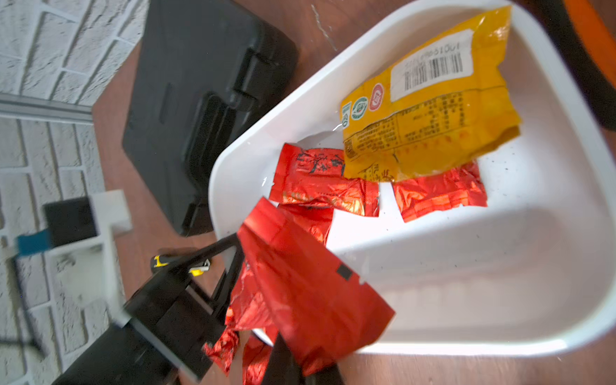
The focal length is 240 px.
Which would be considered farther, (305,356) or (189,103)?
(189,103)

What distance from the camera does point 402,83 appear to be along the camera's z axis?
5.03 inches

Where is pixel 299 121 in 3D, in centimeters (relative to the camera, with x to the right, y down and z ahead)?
(-0.7, -5.4, 19.1)

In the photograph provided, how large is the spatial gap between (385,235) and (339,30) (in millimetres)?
170

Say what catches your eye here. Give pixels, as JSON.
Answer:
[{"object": "crinkly red tea bag", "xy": [305, 290]}]

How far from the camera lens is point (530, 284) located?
0.465ft

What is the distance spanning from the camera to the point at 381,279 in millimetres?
206

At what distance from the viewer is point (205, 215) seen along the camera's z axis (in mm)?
264

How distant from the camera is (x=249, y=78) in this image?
0.198 meters

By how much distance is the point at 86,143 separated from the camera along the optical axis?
587 millimetres

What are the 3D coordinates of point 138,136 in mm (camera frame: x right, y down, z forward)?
(-213, -66, 289)

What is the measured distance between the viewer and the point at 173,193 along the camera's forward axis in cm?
26.2

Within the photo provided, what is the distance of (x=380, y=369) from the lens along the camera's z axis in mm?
217

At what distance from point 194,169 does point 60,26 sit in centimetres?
37.7

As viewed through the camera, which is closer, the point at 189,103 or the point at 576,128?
the point at 576,128

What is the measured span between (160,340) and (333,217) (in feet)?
0.502

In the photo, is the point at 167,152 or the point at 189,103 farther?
the point at 167,152

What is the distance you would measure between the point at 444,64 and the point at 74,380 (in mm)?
264
